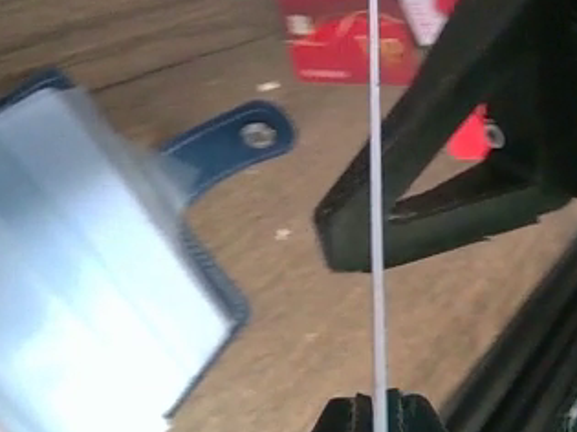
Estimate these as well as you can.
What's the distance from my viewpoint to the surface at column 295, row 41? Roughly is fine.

The camera sees the surface at column 295, row 41 at a depth of 0.31m.

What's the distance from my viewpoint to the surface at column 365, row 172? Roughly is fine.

The camera sees the surface at column 365, row 172 at a depth of 0.13m.

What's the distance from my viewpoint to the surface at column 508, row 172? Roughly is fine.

The camera sees the surface at column 508, row 172 at a depth of 0.17m.

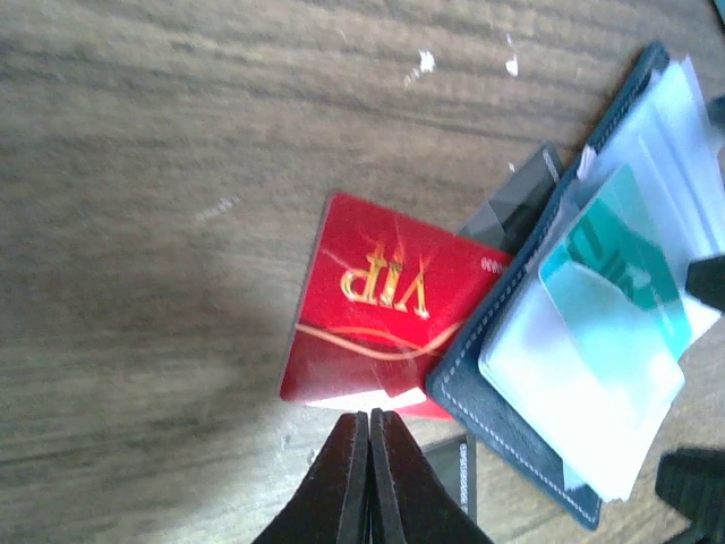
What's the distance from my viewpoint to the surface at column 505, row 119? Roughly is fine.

The camera sees the surface at column 505, row 119 at a depth of 0.14m.

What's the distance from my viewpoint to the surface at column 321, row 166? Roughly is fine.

The camera sees the surface at column 321, row 166 at a depth of 0.11m.

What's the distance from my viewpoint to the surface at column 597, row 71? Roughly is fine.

The camera sees the surface at column 597, row 71 at a depth of 0.16m.

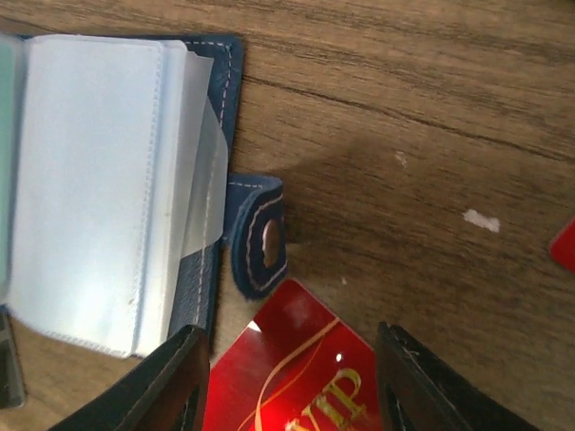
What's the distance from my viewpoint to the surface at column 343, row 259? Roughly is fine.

The camera sees the surface at column 343, row 259 at a depth of 0.10m.

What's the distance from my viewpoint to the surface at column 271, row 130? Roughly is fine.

The camera sees the surface at column 271, row 130 at a depth of 0.11m.

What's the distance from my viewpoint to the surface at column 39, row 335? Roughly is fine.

The camera sees the surface at column 39, row 335 at a depth of 0.14m.

